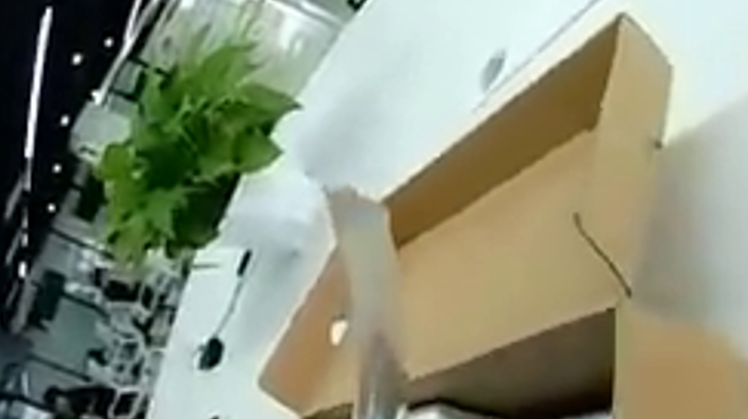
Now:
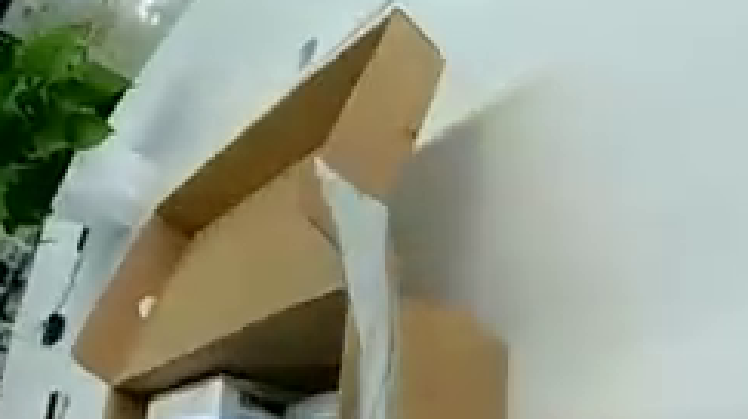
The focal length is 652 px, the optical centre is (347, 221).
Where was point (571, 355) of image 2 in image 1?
out of view
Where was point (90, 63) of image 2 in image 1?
[255, 84]
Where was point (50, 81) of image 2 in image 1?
[216, 102]
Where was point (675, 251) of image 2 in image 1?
out of view
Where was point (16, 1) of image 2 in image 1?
[156, 32]
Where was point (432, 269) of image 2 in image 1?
[663, 290]
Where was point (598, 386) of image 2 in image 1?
out of view
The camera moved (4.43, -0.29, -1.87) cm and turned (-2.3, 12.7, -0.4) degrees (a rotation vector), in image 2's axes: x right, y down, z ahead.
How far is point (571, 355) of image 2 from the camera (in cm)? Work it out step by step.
In image 1: out of view, so can't triangulate
Depth by eye: about 25.9 cm
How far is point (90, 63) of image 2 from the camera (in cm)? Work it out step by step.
In image 1: (255, 84)
Lens distortion: too large to triangulate
Depth by eye: about 85.6 cm
